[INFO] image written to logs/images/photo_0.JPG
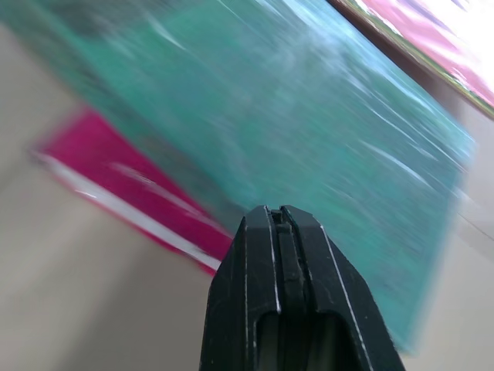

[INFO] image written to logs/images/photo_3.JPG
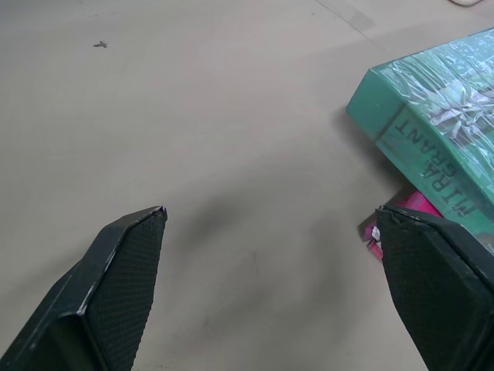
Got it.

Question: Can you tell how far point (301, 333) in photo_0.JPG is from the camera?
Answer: Approx. 6.0 centimeters

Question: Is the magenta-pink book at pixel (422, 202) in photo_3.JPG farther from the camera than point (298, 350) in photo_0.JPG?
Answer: Yes

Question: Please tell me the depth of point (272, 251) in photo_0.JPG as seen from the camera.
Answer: Approx. 6.9 centimeters

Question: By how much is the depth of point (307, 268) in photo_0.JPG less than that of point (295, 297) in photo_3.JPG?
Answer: 5.5 centimeters

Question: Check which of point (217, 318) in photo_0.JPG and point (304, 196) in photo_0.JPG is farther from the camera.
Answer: Point (304, 196) in photo_0.JPG

